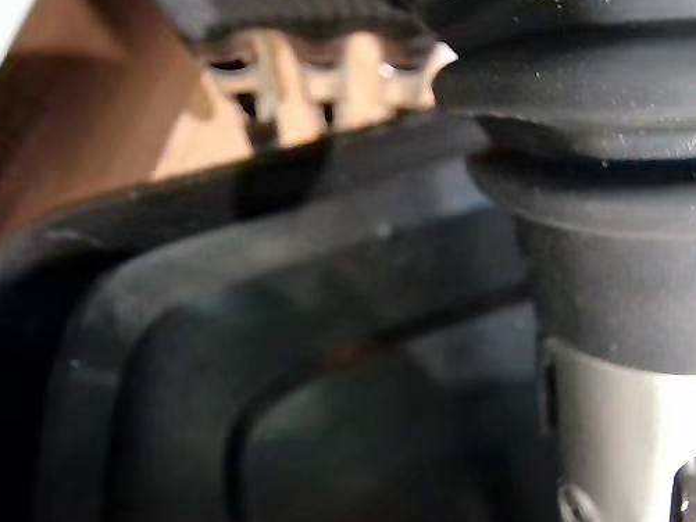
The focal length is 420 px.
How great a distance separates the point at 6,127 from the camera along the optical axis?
13.7 centimetres

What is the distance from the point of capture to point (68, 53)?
135mm

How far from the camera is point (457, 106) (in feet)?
0.218

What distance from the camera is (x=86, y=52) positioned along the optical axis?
136mm

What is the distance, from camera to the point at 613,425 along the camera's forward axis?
7.1cm

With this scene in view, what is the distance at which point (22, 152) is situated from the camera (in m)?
0.139

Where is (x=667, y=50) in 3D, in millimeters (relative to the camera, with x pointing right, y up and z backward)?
(33, 22, -44)

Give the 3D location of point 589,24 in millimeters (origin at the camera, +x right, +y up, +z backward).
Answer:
(27, 27, -47)

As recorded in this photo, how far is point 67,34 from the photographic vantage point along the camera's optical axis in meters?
0.133

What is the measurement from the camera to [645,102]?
1.78 inches

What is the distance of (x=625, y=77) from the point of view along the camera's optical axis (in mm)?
45

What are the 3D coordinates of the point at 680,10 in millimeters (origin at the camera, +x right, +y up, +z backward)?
(35, 26, -43)
